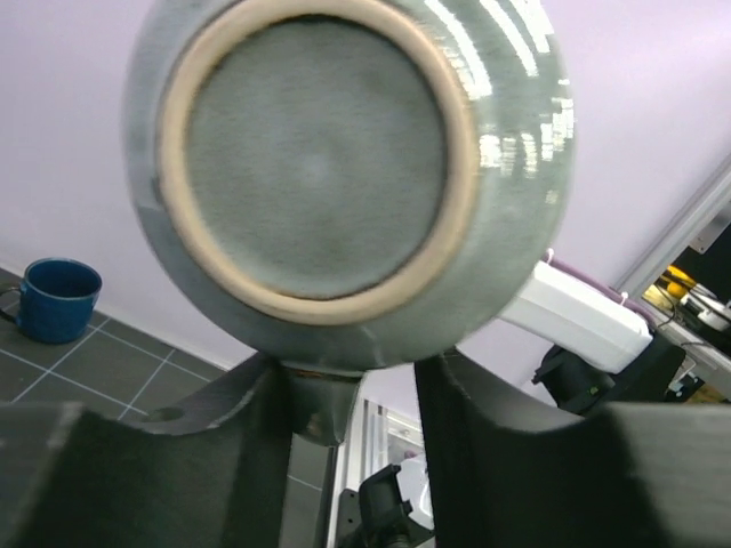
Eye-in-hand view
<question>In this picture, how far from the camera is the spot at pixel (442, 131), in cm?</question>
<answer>About 7.3 cm.</answer>
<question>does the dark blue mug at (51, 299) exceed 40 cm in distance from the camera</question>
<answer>Yes.</answer>
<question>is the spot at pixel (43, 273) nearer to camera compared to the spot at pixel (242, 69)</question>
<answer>No.</answer>
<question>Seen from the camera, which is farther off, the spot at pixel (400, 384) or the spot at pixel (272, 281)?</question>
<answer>The spot at pixel (400, 384) lies farther out.</answer>
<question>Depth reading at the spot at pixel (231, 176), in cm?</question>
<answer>The camera is 7.9 cm from the spot at pixel (231, 176).</answer>
